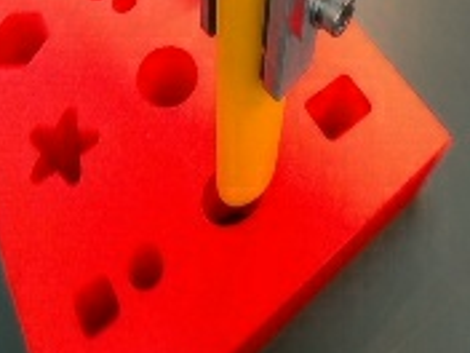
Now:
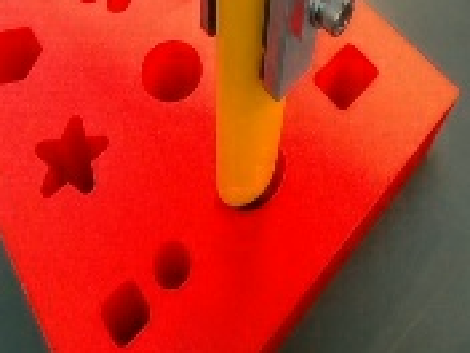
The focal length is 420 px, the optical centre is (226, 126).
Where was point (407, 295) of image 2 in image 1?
[380, 332]
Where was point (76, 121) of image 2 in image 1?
[71, 112]
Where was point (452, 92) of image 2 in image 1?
[444, 136]
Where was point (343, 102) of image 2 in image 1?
[332, 134]
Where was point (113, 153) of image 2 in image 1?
[103, 149]
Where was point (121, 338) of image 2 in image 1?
[90, 330]
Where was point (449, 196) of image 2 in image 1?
[435, 240]
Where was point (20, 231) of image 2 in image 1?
[6, 211]
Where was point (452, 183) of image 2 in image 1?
[440, 227]
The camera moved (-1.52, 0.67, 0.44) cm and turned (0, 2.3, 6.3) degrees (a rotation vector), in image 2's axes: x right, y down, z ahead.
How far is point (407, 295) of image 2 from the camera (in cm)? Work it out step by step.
Same point in image 1: (380, 332)
Lens distortion: small, but non-square pixels can throw off triangulation
Estimated depth ≈ 23.7 cm
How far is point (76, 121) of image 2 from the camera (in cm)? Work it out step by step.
Same point in image 1: (71, 112)
Lens distortion: small
Corrected for the turn = (71, 112) rotated by (0, -2.3, -6.3) degrees = (51, 130)
Parallax in x = 51 - 76 = -25 px
Pixels from centre = 51 - 226 = -175 px
Depth = (focal length * move right - pixels from centre * move ahead) / parallax = (420 * (-1.52) - (-175) * 0.44) / (-25) = (-638.4 - (-77)) / (-25) = -561.4 / (-25) = 22.5 cm
